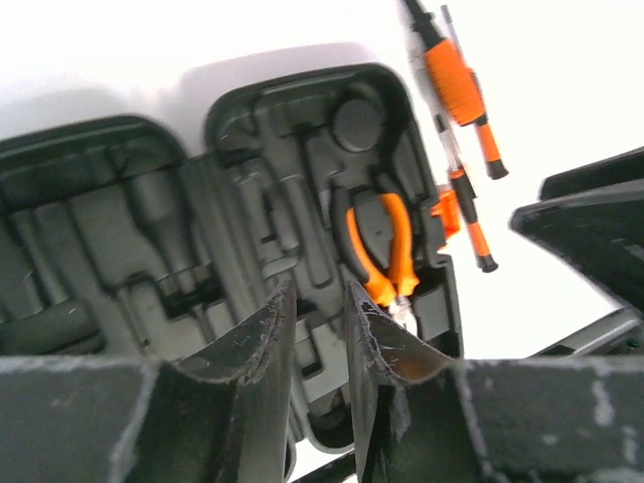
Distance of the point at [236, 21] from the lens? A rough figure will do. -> Around 25 centimeters
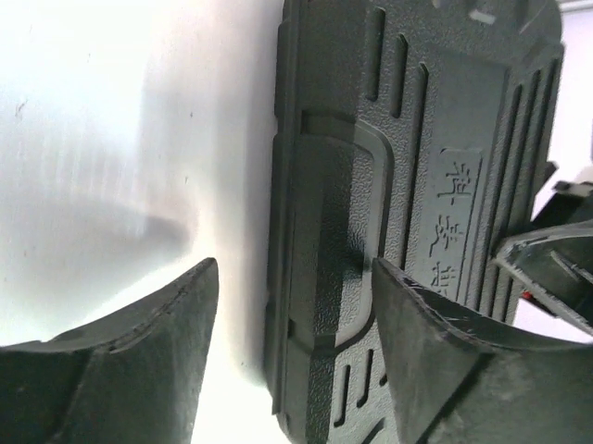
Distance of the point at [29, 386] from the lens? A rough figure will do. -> Around 5 centimeters
